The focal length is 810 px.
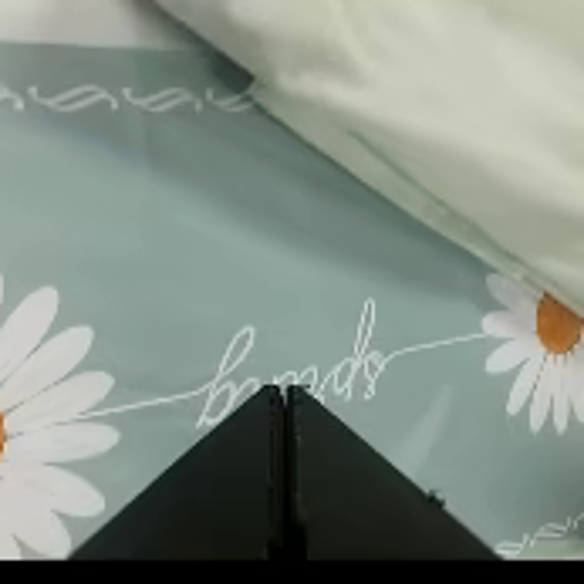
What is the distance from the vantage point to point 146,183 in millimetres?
310

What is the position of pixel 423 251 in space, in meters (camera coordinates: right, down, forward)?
(0.063, -0.019, 0.389)

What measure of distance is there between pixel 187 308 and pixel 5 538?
0.11 m

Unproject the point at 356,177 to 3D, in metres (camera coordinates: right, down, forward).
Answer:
(0.029, -0.052, 0.365)

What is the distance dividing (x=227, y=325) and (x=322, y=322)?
47 mm

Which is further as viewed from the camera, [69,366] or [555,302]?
[555,302]

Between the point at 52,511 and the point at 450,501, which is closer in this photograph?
the point at 52,511

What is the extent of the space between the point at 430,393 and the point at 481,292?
0.06m

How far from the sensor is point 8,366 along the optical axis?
28.3 cm

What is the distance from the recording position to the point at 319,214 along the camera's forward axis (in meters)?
0.35

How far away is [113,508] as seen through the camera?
305 mm

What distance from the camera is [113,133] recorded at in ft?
0.99

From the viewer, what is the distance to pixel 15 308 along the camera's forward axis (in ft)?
0.93

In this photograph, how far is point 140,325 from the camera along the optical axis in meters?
0.31

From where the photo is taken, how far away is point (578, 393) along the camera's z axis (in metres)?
0.45

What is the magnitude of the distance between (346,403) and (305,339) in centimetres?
3.7

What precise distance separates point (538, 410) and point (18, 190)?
29.2cm

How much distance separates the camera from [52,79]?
0.29 metres

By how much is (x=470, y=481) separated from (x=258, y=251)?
16.8 centimetres

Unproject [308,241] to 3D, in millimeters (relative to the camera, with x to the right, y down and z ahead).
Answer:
(7, -22, 352)
